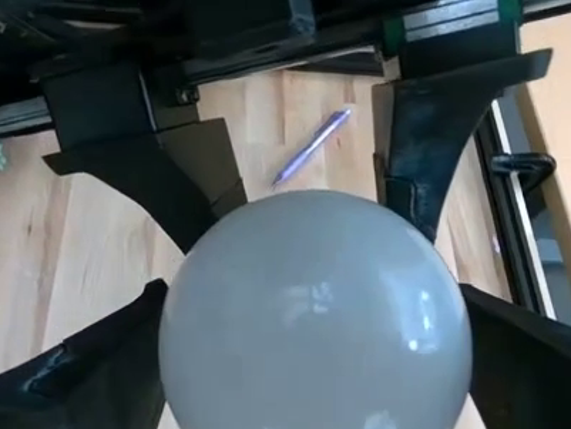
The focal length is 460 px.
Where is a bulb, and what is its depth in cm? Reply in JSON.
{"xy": [316, 329], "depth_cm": 8.1}
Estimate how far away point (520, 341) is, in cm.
7.8
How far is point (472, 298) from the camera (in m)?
0.095
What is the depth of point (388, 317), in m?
0.080
